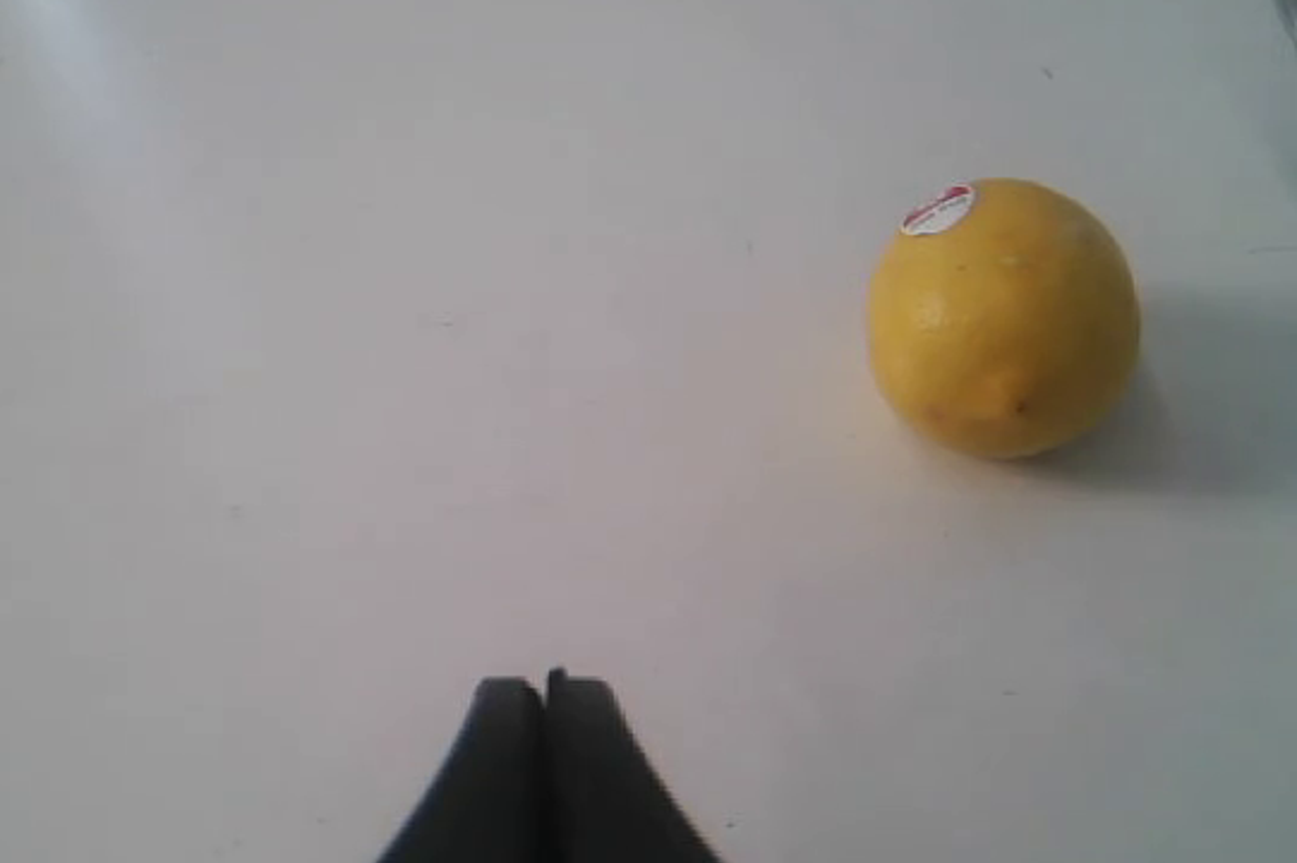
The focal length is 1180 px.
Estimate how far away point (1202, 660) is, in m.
0.234
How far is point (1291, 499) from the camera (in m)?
0.256
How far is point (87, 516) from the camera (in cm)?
28.6
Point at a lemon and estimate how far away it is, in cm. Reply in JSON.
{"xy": [1003, 320], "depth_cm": 23.5}
